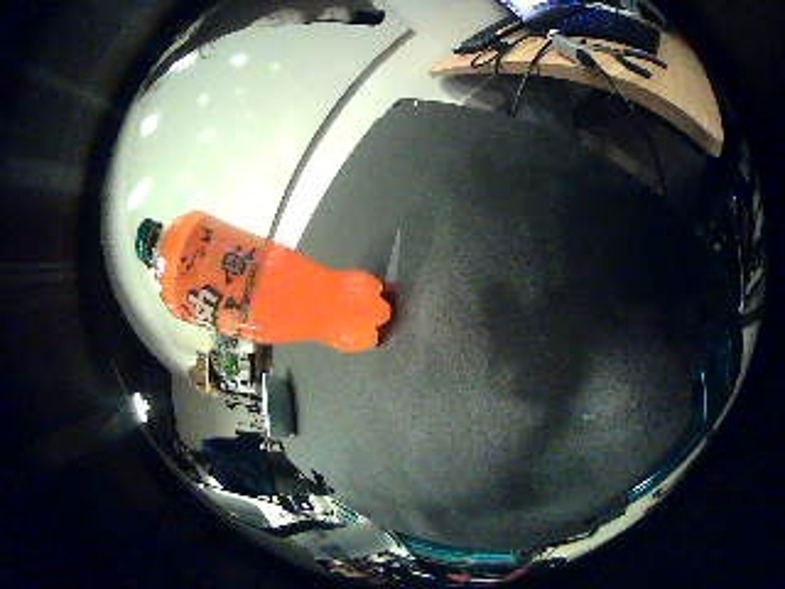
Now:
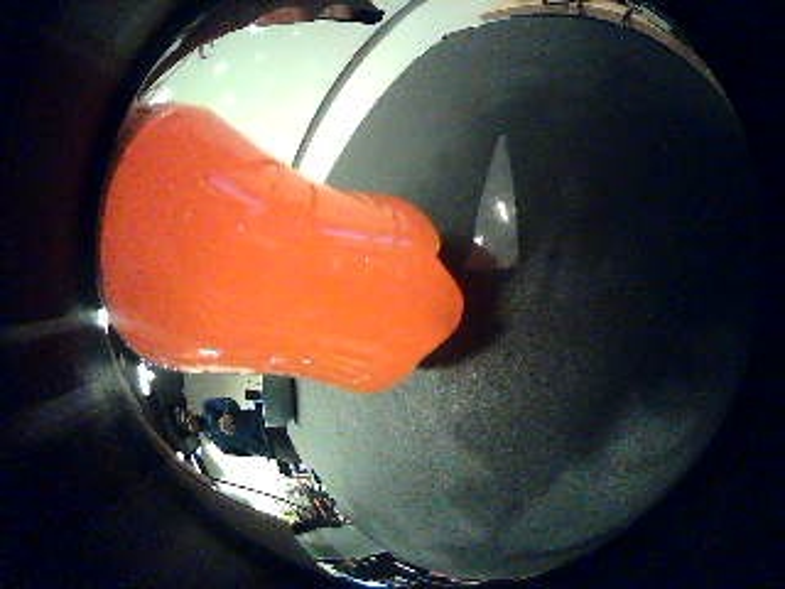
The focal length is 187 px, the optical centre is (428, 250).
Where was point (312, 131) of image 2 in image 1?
[293, 185]
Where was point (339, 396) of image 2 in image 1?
[330, 381]
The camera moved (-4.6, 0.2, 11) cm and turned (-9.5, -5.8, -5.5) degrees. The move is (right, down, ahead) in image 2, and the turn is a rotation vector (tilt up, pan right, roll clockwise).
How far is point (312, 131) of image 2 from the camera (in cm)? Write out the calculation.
Same point in image 1: (293, 185)
Lens distortion: too large to triangulate
Depth by eye: about 52.1 cm
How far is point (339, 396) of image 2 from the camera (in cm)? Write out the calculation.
Same point in image 1: (330, 381)
Lens distortion: too large to triangulate
Depth by eye: about 12.1 cm
